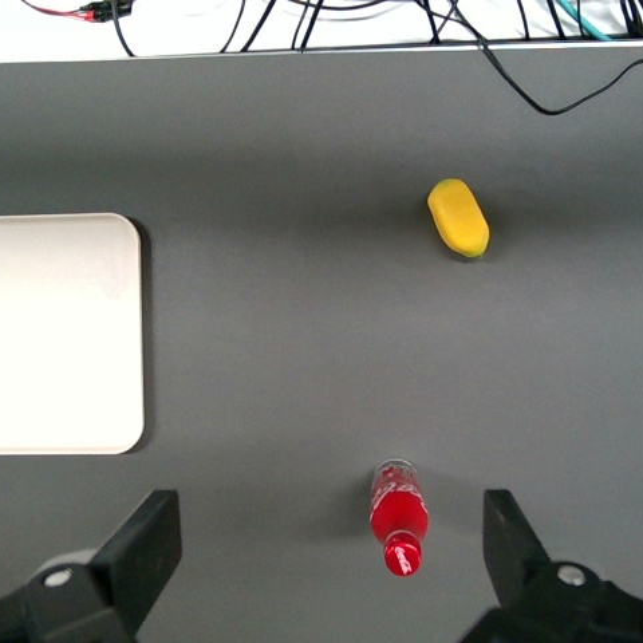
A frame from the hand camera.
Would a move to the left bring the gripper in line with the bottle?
no
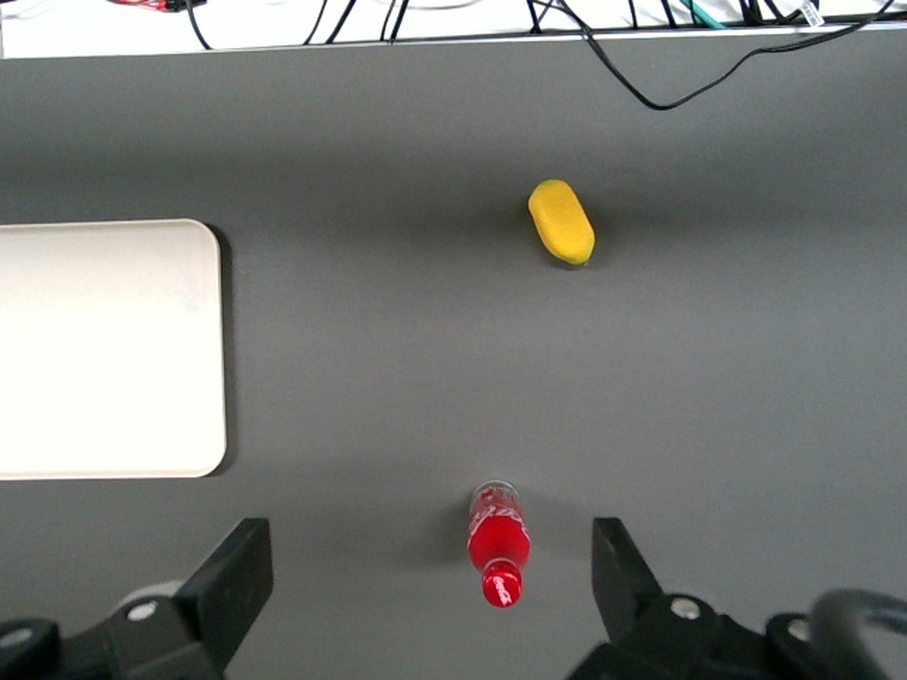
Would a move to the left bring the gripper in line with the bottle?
no
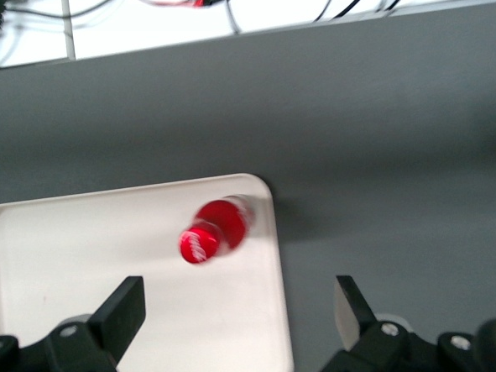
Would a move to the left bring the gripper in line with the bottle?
yes
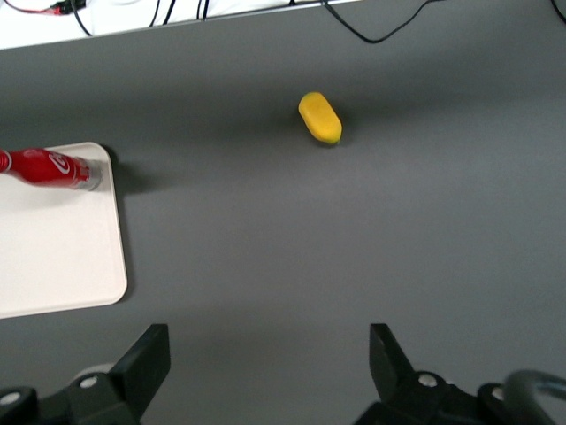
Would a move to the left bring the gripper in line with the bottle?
yes
